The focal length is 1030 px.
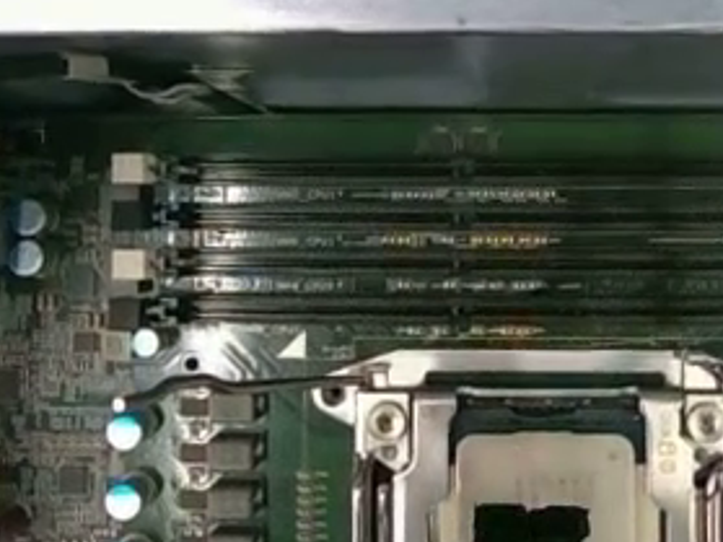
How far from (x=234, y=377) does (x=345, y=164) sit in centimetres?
5.3

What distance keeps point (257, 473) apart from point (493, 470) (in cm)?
5.3

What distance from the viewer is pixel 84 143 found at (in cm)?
23.8

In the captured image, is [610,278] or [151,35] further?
[610,278]

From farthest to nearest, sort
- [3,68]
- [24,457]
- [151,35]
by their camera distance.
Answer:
[24,457] → [3,68] → [151,35]

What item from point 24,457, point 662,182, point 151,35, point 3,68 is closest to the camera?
point 151,35

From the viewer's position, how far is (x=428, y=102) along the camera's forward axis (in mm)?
215

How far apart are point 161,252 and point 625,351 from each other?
10.2cm

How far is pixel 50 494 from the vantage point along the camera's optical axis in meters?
0.243

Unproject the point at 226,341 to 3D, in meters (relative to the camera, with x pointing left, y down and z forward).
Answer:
(0.030, 0.015, 0.237)

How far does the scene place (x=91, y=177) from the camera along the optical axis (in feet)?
0.782

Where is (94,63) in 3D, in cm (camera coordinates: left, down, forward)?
(4.9, -3.9, 19.4)

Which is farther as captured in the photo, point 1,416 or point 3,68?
point 1,416

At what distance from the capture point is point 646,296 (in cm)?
22.5

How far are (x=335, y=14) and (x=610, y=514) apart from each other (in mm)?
166

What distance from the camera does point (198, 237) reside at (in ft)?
0.763

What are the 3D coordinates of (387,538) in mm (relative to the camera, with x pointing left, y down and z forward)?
(-6, 57, 231)

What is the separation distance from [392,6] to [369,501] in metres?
0.166

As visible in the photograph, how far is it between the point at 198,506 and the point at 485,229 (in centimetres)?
8.8

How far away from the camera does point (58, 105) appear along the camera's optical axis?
22.6cm

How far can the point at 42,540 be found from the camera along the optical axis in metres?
0.244

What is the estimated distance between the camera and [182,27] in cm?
8.4
